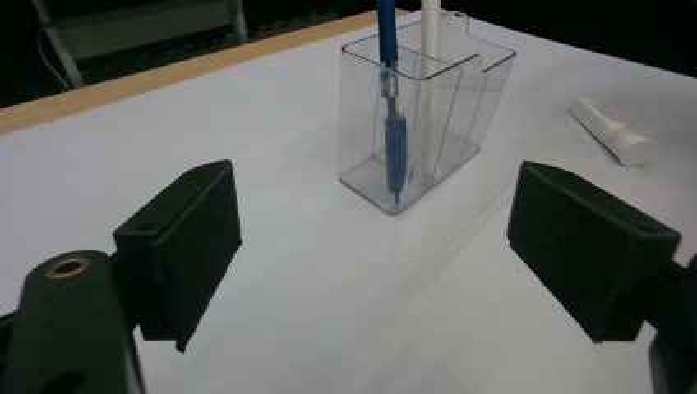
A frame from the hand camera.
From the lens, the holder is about 21.4 cm away.
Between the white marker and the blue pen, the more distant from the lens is the white marker.
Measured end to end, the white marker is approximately 8.8 cm.
